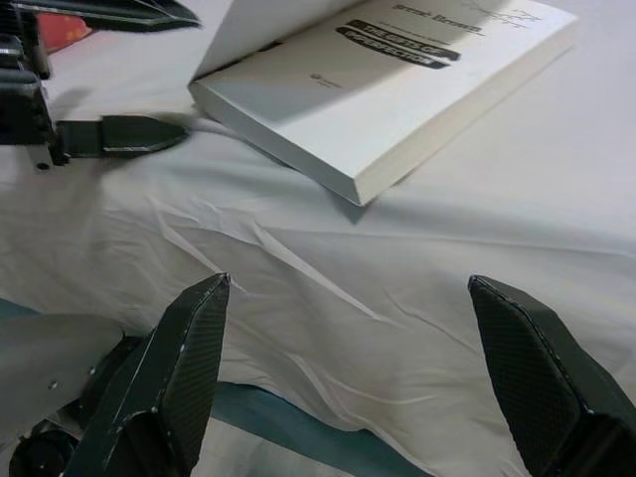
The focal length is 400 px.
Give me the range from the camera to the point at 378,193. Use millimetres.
about 178 mm

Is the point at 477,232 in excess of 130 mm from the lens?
yes

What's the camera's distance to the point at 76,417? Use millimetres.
about 287 mm

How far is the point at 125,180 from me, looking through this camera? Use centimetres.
about 23.3 cm

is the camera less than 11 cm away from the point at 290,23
no

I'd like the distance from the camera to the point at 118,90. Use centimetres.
about 28.9 cm

